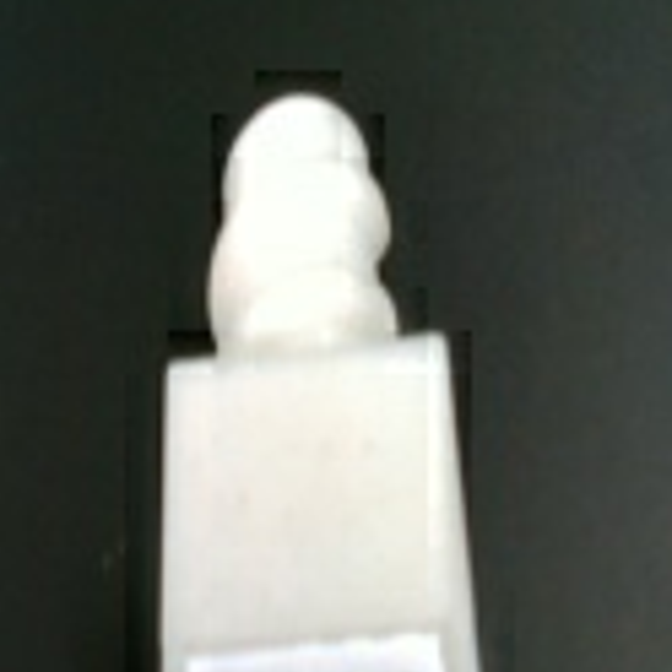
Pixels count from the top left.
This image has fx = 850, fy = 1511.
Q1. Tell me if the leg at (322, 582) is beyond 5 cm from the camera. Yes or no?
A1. Yes.

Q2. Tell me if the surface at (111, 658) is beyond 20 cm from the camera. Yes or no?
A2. No.

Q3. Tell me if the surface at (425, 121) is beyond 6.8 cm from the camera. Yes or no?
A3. Yes.

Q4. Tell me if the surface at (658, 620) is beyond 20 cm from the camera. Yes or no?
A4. No.

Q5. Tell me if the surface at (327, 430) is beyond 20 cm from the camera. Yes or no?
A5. No.

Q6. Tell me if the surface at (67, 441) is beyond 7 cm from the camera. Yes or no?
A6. Yes.

